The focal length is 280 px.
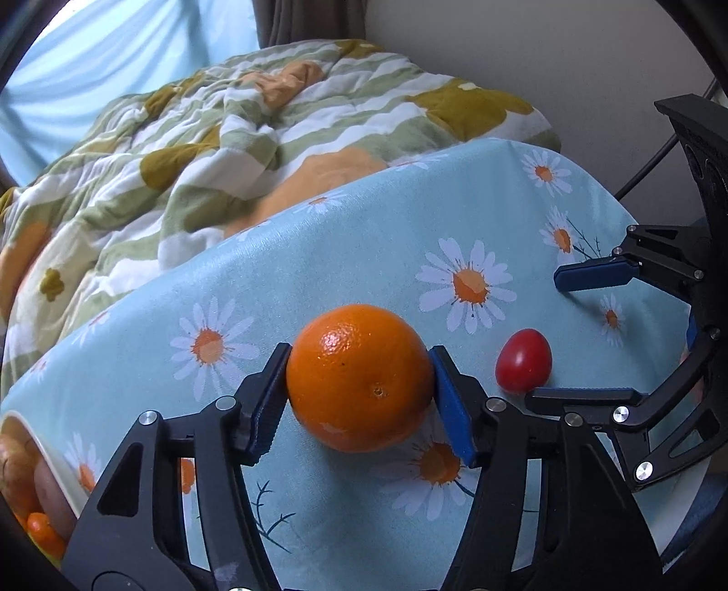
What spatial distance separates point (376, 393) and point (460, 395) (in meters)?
0.027

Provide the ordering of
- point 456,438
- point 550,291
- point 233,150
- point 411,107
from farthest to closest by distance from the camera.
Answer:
point 411,107 → point 233,150 → point 550,291 → point 456,438

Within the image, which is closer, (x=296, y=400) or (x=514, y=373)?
(x=296, y=400)

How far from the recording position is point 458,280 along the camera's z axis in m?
0.152

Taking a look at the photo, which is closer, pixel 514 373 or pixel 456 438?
pixel 456 438

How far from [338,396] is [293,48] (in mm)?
1088

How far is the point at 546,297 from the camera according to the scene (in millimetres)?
150

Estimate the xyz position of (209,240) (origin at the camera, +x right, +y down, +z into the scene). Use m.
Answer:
(-0.181, -0.045, 0.297)

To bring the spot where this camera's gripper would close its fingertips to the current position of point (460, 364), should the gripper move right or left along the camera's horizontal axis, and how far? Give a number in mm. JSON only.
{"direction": "right", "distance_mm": 50}

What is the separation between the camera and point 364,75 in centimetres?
59.3

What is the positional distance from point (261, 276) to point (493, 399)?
5.02 inches

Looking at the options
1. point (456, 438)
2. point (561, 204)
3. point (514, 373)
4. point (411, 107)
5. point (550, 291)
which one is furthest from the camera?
point (411, 107)

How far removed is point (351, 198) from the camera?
176 millimetres

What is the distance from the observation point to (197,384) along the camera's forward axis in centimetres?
11.9

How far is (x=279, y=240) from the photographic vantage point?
0.522 ft

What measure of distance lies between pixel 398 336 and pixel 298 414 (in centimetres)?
4.6

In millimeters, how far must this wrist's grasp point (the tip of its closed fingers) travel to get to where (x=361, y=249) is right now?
58

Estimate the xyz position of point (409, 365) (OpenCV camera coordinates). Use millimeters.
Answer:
(16, 30, 91)

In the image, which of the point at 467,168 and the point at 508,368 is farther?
the point at 467,168

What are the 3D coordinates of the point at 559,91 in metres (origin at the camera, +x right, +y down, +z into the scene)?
(0.507, -0.480, 0.458)

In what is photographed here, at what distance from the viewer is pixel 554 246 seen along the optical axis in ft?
0.551

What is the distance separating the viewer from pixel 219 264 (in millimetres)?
151

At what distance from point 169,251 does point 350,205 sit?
0.818 feet

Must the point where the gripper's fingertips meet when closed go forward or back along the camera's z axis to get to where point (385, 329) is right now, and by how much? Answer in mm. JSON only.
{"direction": "back", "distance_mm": 36}

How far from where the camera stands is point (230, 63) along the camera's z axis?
668 millimetres

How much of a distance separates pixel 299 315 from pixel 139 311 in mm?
108

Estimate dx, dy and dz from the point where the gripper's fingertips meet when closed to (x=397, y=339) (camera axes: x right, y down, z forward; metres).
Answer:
(0.013, -0.014, -0.037)
